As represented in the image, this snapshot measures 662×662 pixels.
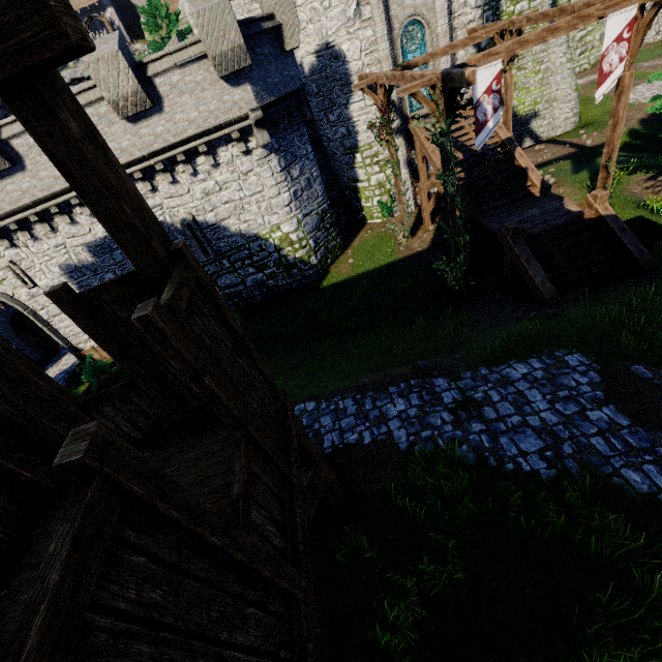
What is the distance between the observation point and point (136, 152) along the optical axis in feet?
44.0

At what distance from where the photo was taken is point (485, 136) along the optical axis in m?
10.1

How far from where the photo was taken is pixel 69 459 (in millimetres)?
1192

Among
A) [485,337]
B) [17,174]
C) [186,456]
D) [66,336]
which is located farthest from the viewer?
[66,336]

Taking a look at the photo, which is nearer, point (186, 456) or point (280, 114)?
point (186, 456)

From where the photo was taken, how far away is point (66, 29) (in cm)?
167

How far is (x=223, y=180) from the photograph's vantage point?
1501 centimetres

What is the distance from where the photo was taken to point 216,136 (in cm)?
1359

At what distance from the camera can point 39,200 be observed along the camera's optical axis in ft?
45.4

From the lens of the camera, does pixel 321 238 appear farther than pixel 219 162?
Yes

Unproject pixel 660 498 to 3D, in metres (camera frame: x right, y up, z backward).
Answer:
(4.73, -2.40, -4.75)

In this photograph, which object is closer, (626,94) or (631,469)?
(631,469)

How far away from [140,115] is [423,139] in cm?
1190

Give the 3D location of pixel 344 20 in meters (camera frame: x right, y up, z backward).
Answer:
(0.65, 14.54, -15.48)

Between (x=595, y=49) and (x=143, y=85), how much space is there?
35.2m

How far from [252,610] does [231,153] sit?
1609 cm

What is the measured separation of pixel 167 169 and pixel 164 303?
1508 cm

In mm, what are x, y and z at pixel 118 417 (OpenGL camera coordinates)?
(-2561, -1041, -3988)

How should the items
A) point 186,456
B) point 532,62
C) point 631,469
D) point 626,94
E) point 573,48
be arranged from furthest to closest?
point 573,48 → point 532,62 → point 626,94 → point 631,469 → point 186,456

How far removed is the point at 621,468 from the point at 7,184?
20.9 metres

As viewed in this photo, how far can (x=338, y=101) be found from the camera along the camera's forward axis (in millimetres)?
17938

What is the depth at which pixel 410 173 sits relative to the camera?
64.4ft

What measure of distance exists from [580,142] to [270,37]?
59.6ft
